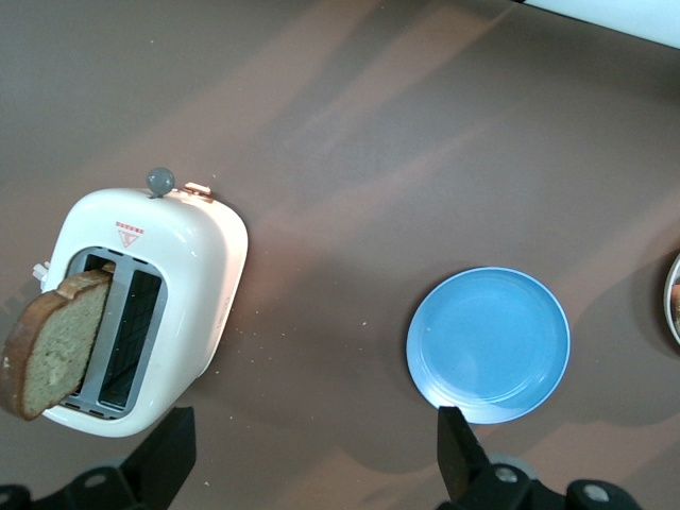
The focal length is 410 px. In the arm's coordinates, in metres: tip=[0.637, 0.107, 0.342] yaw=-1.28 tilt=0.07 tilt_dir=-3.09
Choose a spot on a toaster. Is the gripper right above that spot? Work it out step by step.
Toaster: at (173, 244)
Where the gripper would land: (339, 266)
Offset right in the picture ≈ -0.135 m
Offset up in the picture ≈ 0.049 m
Picture right, in the arm's axes = (cos(yaw), sin(yaw)) = (cos(-1.28), sin(-1.28)) = (0.287, -0.958)
Picture up, in the arm's axes = (-sin(yaw), cos(yaw)) = (0.958, 0.287)
Move = offset right × picture right + offset up × picture up = -0.135 × (0.287, -0.958) + 0.049 × (0.958, 0.287) = (0.008, 0.143) m
Target = tip + move = (0.637, 0.107) + (0.008, 0.143) = (0.645, 0.250) m
Length of the move = √(0.008² + 0.143²) = 0.143 m
Lined up (within 0.02 m)? 0.143 ≥ 0.02, so no
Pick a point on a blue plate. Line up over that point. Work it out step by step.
Blue plate: at (487, 342)
Where the gripper would land: (339, 266)
Offset right in the picture ≈ 0.185 m
Offset up in the picture ≈ -0.101 m
Picture right, in the arm's axes = (cos(yaw), sin(yaw)) = (cos(-1.28), sin(-1.28)) = (0.287, -0.958)
Picture up, in the arm's axes = (-sin(yaw), cos(yaw)) = (0.958, 0.287)
Move = offset right × picture right + offset up × picture up = 0.185 × (0.287, -0.958) + (-0.101) × (0.958, 0.287) = (-0.044, -0.206) m
Target = tip + move = (0.637, 0.107) + (-0.044, -0.206) = (0.593, -0.099) m
Length of the move = √((-0.044)² + (-0.206)²) = 0.211 m
Already lined up (within 0.02 m)? 0.211 ≥ 0.02, so no
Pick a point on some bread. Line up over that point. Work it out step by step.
Bread: at (48, 345)
Where the gripper would land: (339, 266)
Offset right in the picture ≈ -0.210 m
Offset up in the picture ≈ -0.018 m
Picture right, in the arm's axes = (cos(yaw), sin(yaw)) = (cos(-1.28), sin(-1.28)) = (0.287, -0.958)
Picture up, in the arm's axes = (-sin(yaw), cos(yaw)) = (0.958, 0.287)
Move = offset right × picture right + offset up × picture up = -0.210 × (0.287, -0.958) + (-0.018) × (0.958, 0.287) = (-0.078, 0.196) m
Target = tip + move = (0.637, 0.107) + (-0.078, 0.196) = (0.559, 0.303) m
Length of the move = √((-0.078)² + 0.196²) = 0.211 m
Already lined up (within 0.02 m)? 0.211 ≥ 0.02, so no
